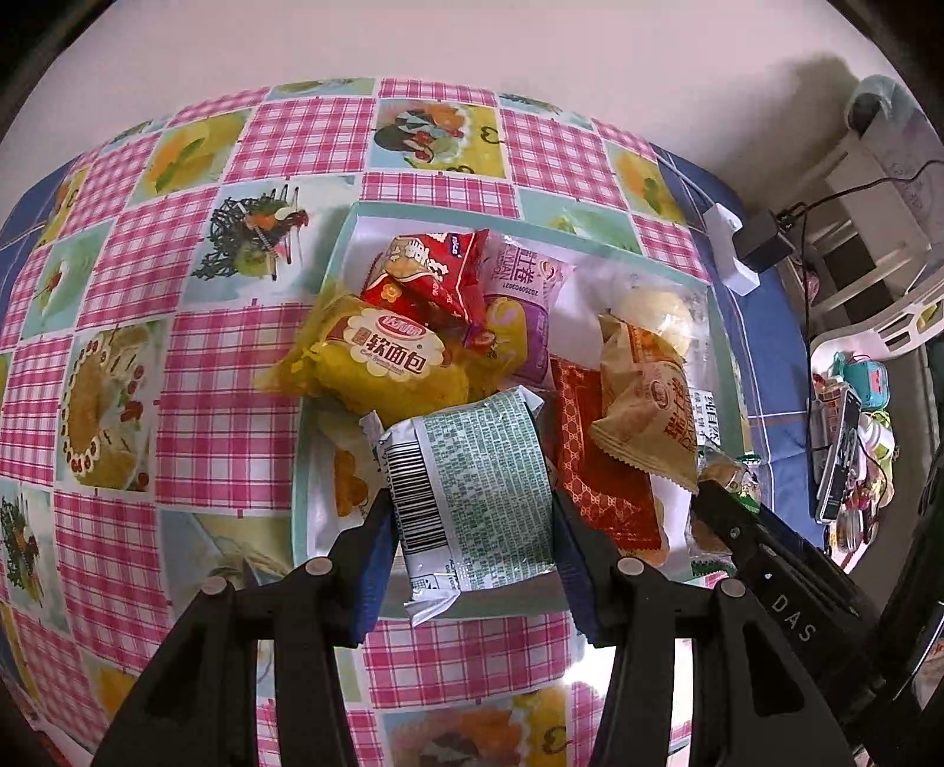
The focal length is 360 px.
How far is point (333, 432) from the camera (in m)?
0.17
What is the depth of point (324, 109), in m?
0.24
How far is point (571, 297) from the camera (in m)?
0.24
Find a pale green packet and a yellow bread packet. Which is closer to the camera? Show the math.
Pale green packet: pixel (466, 475), depth ~ 10.6 cm
Yellow bread packet: pixel (647, 424), depth ~ 15.1 cm
Compare the depths: 10.6 < 15.1
Closer to the camera: pale green packet
